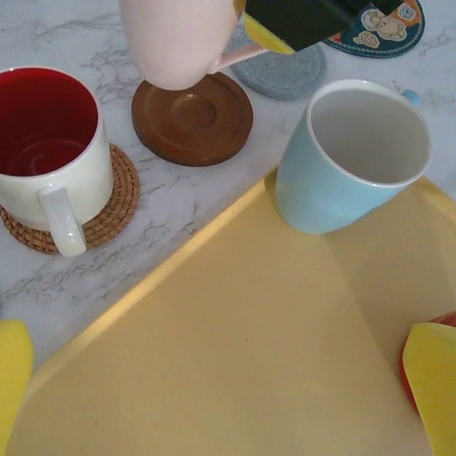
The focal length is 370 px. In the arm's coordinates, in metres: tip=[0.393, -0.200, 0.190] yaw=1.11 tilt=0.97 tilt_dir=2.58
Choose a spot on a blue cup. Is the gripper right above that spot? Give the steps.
Blue cup: pixel (353, 157)
Going straight down, the gripper lands at: (179, 379)
Offset right in the picture ≈ 0.125 m
Offset up in the picture ≈ 0.162 m
Picture right, in the arm's axes = (cos(yaw), sin(yaw)) = (cos(1.11), sin(1.11)) = (0.445, 0.896)
Picture up, in the arm's axes = (-sin(yaw), cos(yaw)) = (-0.896, 0.445)
Move = offset right * picture right + offset up * picture up = 0.125 * (0.445, 0.896) + 0.162 * (-0.896, 0.445) = (-0.090, 0.184) m
Goal = tip + move = (0.393, -0.200) + (-0.090, 0.184) = (0.303, -0.016) m
Distance to move = sqrt((-0.090)^2 + 0.184^2) = 0.205 m
Lined up (within 0.02 m)? 0.205 >= 0.02, so no
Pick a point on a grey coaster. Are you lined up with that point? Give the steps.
Grey coaster: pixel (284, 71)
Going straight down, the gripper lands at: (179, 379)
Offset right in the picture ≈ 0.089 m
Offset up in the picture ≈ 0.292 m
Picture right, in the arm's axes = (cos(yaw), sin(yaw)) = (cos(1.11), sin(1.11)) = (0.445, 0.896)
Picture up, in the arm's axes = (-sin(yaw), cos(yaw)) = (-0.896, 0.445)
Move = offset right * picture right + offset up * picture up = 0.089 * (0.445, 0.896) + 0.292 * (-0.896, 0.445) = (-0.222, 0.210) m
Goal = tip + move = (0.393, -0.200) + (-0.222, 0.210) = (0.171, 0.010) m
Distance to move = sqrt((-0.222)^2 + 0.210^2) = 0.306 m
Lined up (within 0.02 m)? 0.306 >= 0.02, so no
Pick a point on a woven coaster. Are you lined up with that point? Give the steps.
Woven coaster: pixel (116, 204)
Going straight down, the gripper lands at: (179, 379)
Offset right in the picture ≈ -0.056 m
Offset up in the picture ≈ 0.125 m
Picture right, in the arm's axes = (cos(yaw), sin(yaw)) = (cos(1.11), sin(1.11)) = (0.445, 0.896)
Picture up, in the arm's axes = (-sin(yaw), cos(yaw)) = (-0.896, 0.445)
Move = offset right * picture right + offset up * picture up = -0.056 * (0.445, 0.896) + 0.125 * (-0.896, 0.445) = (-0.137, 0.005) m
Goal = tip + move = (0.393, -0.200) + (-0.137, 0.005) = (0.256, -0.195) m
Distance to move = sqrt((-0.137)^2 + 0.005^2) = 0.137 m
Lined up (within 0.02 m)? 0.137 >= 0.02, so no
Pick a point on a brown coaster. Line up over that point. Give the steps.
Brown coaster: pixel (193, 116)
Going straight down, the gripper lands at: (179, 379)
Offset right in the picture ≈ -0.001 m
Offset up in the picture ≈ 0.220 m
Picture right, in the arm's axes = (cos(yaw), sin(yaw)) = (cos(1.11), sin(1.11)) = (0.445, 0.896)
Picture up, in the arm's axes = (-sin(yaw), cos(yaw)) = (-0.896, 0.445)
Move = offset right * picture right + offset up * picture up = -0.001 * (0.445, 0.896) + 0.220 * (-0.896, 0.445) = (-0.198, 0.097) m
Goal = tip + move = (0.393, -0.200) + (-0.198, 0.097) = (0.195, -0.103) m
Distance to move = sqrt((-0.198)^2 + 0.097^2) = 0.220 m
Already lined up (within 0.02 m)? 0.220 >= 0.02, so no
